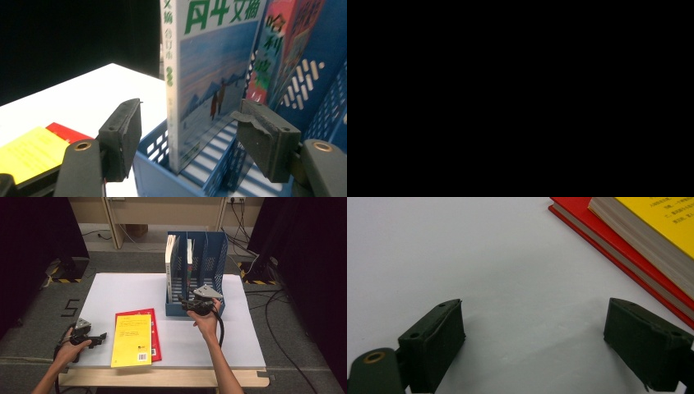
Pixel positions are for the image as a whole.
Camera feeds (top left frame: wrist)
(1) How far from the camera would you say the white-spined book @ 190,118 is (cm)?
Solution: The white-spined book @ 190,118 has a depth from the camera of 22.7 cm.
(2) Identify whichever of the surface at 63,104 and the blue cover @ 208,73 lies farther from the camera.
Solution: Of the pair the surface at 63,104 and the blue cover @ 208,73, the one farther out is the surface at 63,104.
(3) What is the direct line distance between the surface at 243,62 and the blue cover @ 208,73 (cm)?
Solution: The Euclidean distance from the surface at 243,62 to the blue cover @ 208,73 measures 10.3 cm.
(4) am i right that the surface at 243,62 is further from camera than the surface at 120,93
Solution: No
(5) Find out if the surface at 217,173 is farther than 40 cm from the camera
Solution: No
